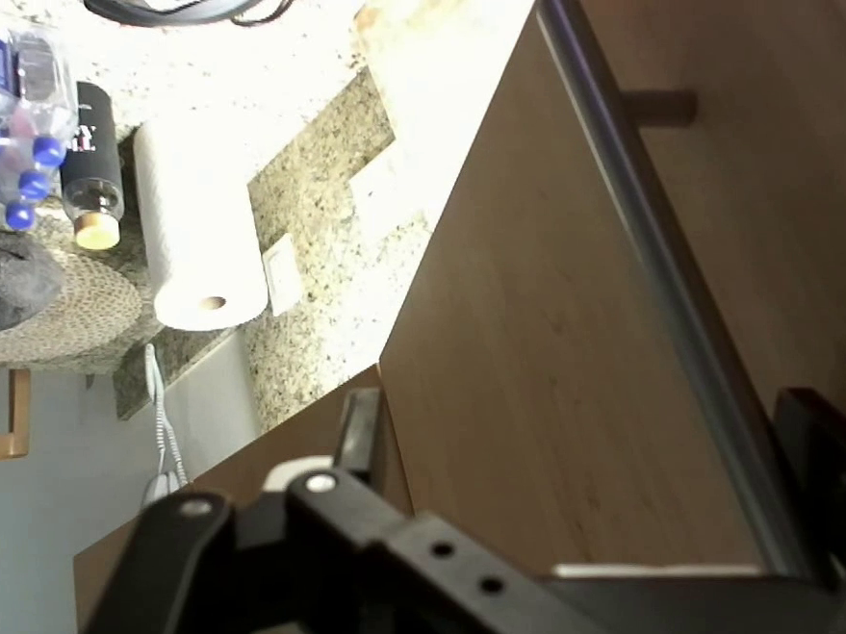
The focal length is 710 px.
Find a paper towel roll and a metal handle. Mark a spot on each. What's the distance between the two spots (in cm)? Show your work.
Paper towel roll: at (201, 243), depth ~ 97.4 cm
Metal handle: at (745, 458), depth ~ 14.0 cm
Difference across the image ~ 43.2 cm
Depth difference = 97.4 - 14.0 = 83.4 cm
Total distance = sqrt(difference across the image**2 + depth difference**2) = sqrt(43.2**2 + 83.4**2) = 93.9 cm
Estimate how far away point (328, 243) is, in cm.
107.9
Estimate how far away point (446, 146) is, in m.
0.865
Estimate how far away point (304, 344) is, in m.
1.089
